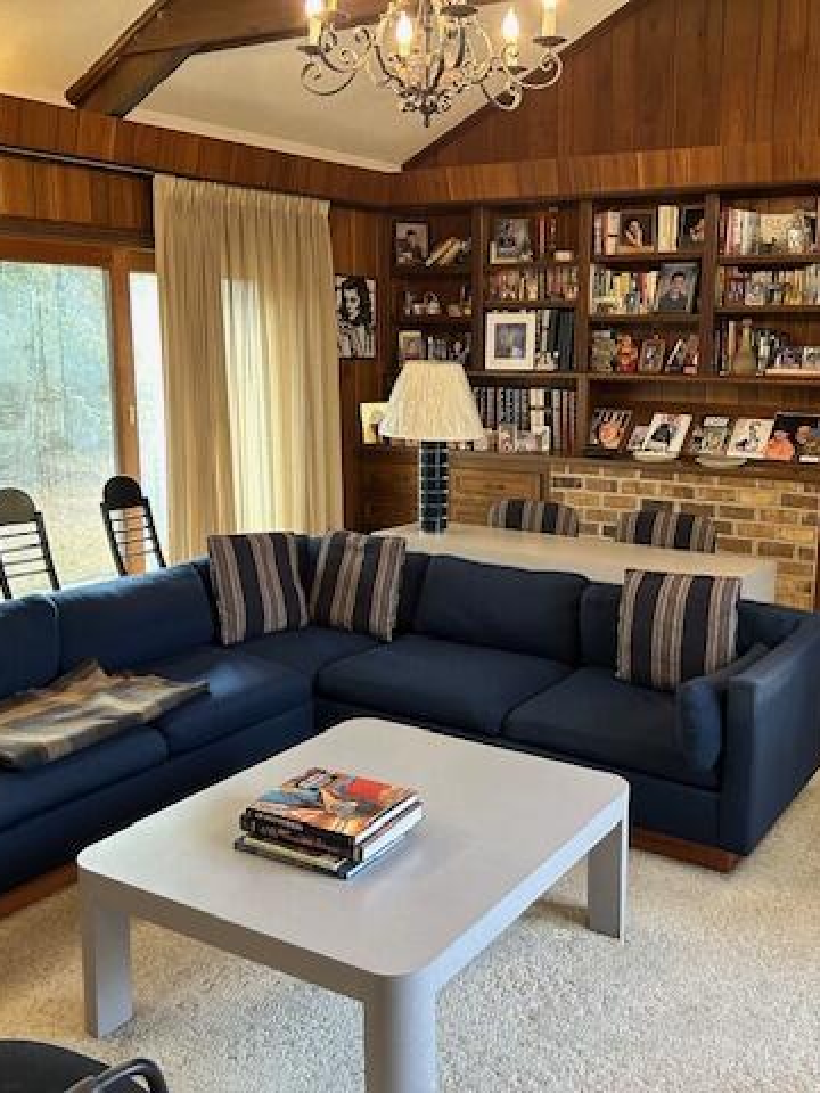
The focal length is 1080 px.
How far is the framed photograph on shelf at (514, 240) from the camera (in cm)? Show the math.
Endpoints: (511, 216), (511, 263)
Physical size ≈ 27.6 cm
Size in the image = 263 − 216 = 47 px
Depth = focal length × physical size / size in the image = 1080 × 27.6 / 47 = 634.2 cm
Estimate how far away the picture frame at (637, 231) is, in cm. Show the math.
Endpoints: (637, 208), (637, 253)
Physical size ≈ 24.3 cm
Size in the image = 253 − 208 = 45 px
Depth = focal length × physical size / size in the image = 1080 × 24.3 / 45 = 583.2 cm
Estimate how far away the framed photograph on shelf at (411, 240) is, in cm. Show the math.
Endpoints: (411, 221), (411, 265)
Physical size ≈ 27.6 cm
Size in the image = 265 − 221 = 44 px
Depth = focal length × physical size / size in the image = 1080 × 27.6 / 44 = 677.5 cm
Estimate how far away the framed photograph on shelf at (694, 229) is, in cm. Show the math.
Endpoints: (693, 205), (691, 250)
Physical size ≈ 23.9 cm
Size in the image = √((693 − 691)² + (250 − 205)²) = 45 px
Depth = focal length × physical size / size in the image = 1080 × 23.9 / 45 = 573.6 cm
